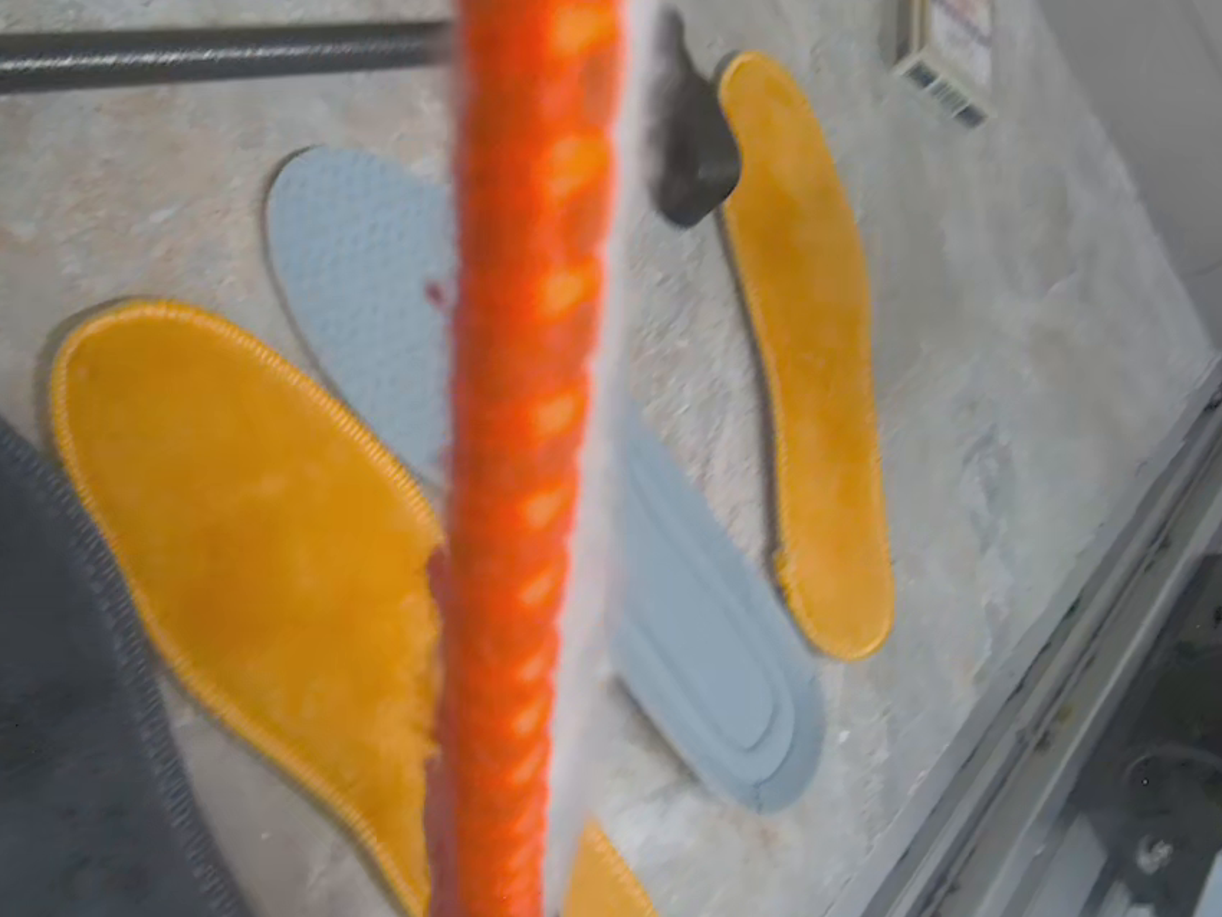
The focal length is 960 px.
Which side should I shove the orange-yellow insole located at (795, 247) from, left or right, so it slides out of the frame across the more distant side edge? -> right
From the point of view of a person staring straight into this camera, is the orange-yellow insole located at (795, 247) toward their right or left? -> left
